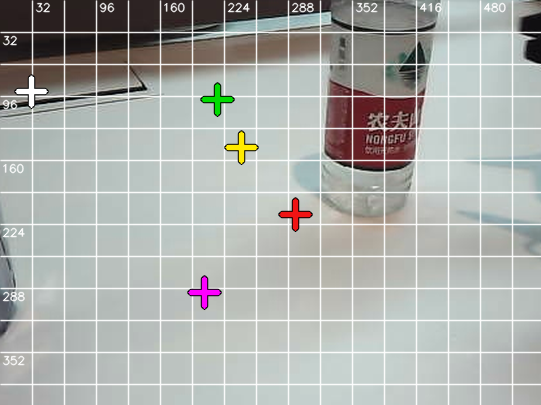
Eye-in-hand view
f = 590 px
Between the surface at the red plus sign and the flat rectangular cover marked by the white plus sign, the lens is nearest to the surface at the red plus sign.
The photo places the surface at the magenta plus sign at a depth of 339 millimeters.
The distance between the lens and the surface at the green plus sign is 579 millimeters.
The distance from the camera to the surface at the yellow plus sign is 495 millimeters.
